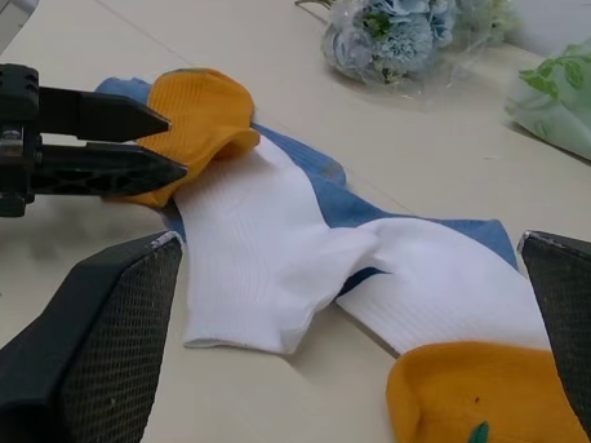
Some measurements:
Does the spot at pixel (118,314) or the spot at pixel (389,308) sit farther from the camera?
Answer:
spot at pixel (389,308)
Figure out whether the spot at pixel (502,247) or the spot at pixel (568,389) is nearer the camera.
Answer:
spot at pixel (568,389)
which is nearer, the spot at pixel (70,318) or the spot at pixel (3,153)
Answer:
spot at pixel (70,318)
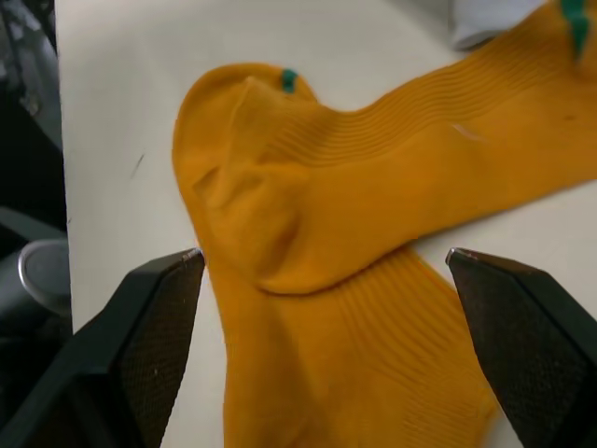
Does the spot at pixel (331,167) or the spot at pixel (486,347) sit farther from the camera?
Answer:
spot at pixel (331,167)
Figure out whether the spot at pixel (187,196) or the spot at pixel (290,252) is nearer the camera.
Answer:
spot at pixel (290,252)
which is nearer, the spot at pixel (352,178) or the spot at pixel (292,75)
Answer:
spot at pixel (352,178)
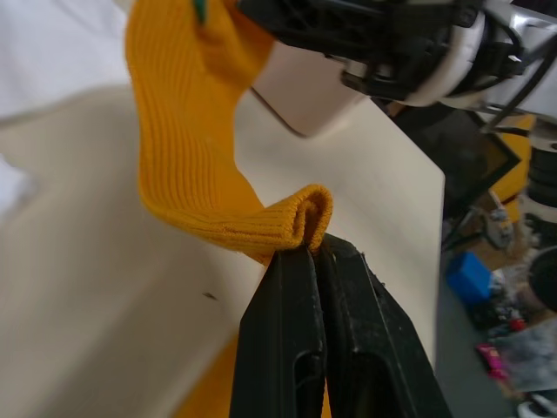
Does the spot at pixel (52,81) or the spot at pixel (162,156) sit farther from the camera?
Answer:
spot at pixel (52,81)
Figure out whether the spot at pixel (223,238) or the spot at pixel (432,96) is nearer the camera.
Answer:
spot at pixel (223,238)
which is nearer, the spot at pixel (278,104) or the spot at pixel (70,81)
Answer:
spot at pixel (70,81)
